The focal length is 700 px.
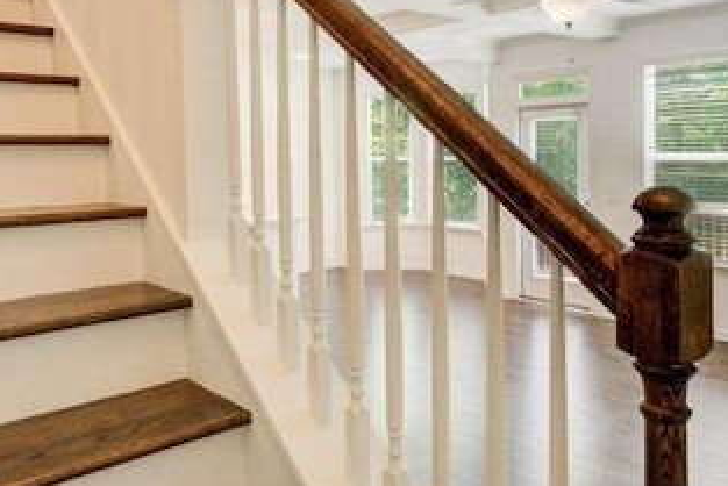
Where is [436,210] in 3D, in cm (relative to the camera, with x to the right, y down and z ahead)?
(11, -5, 104)

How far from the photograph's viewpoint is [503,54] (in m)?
7.25

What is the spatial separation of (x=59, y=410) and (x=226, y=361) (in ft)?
1.02

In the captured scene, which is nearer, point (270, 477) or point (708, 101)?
point (270, 477)

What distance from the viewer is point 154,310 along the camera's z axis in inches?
58.0

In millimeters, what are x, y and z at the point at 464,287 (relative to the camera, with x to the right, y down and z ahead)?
(1133, 460, 7910)

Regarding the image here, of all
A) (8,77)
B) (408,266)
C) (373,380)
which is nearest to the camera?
(8,77)

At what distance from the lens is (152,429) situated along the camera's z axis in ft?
4.30

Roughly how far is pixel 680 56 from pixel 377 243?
4312 mm

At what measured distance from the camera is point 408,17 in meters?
5.99

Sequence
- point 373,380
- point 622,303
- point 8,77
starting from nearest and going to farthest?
point 622,303
point 8,77
point 373,380

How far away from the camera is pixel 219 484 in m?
1.37

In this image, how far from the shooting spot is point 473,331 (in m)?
6.09

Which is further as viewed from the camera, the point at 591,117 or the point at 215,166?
the point at 591,117

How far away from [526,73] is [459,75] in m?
0.97

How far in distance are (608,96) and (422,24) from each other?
188 centimetres

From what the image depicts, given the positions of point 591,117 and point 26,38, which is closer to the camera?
point 26,38

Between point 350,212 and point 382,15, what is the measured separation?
5.25 metres

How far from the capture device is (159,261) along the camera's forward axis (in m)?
1.65

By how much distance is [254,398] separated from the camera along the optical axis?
1.34 meters

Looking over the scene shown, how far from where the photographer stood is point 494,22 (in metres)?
5.92

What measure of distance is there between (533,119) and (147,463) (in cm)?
648

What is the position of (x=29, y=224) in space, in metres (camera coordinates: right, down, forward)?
(-0.71, -0.05, 1.54)
